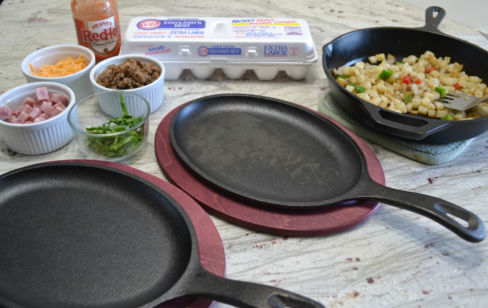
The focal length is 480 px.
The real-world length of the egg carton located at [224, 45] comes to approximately 29.0 cm.
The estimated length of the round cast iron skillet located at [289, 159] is 40.9 cm.
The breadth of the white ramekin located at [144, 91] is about 9.4 cm.
